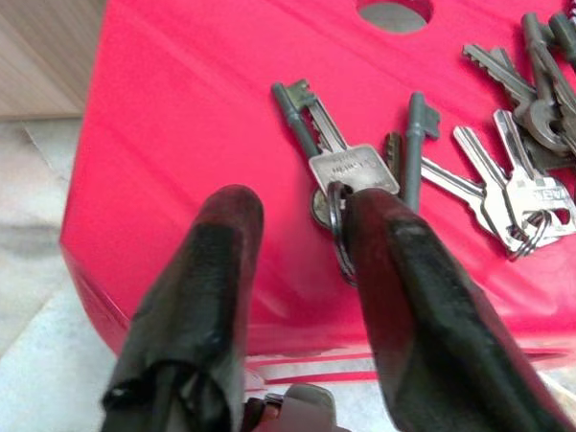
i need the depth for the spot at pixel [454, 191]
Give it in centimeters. 12.1 cm
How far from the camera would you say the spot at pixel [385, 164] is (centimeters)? 12.5 cm
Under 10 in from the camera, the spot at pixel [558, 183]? Yes
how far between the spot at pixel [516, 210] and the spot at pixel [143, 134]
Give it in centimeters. 12.6 cm
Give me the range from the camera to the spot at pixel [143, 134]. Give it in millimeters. 140 mm
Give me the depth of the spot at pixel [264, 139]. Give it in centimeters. 13.7 cm
